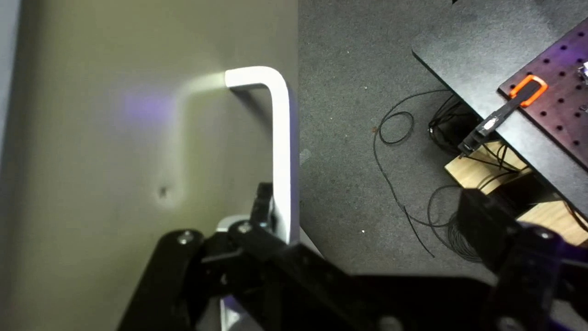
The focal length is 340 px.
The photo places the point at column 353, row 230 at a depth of 1.200 meters.
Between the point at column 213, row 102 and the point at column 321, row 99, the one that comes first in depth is the point at column 213, row 102.
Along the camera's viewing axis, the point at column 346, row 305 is 0.073 meters out.
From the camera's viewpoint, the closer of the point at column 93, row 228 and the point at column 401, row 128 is the point at column 93, row 228.
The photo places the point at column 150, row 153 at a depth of 0.142 meters.
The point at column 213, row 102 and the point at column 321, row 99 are 1.166 meters apart.
